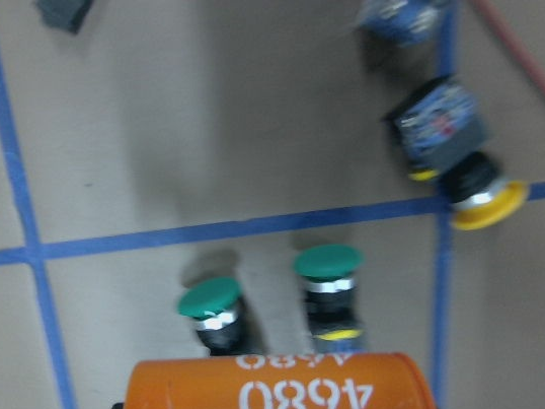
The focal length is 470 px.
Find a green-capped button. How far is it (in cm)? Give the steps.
Location: (215, 294)
Edge pixels: (179, 313), (237, 284)
Size in pixels = √((237 - 179)² + (313 - 284)²) = 65 px
Actual size ≈ 3.6 cm
Distance = focal length · actual size / size in pixels = 470 · 3.6 / 65 = 26.0 cm
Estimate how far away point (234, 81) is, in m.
0.254
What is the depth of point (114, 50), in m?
0.248
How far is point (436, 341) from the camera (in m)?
0.303
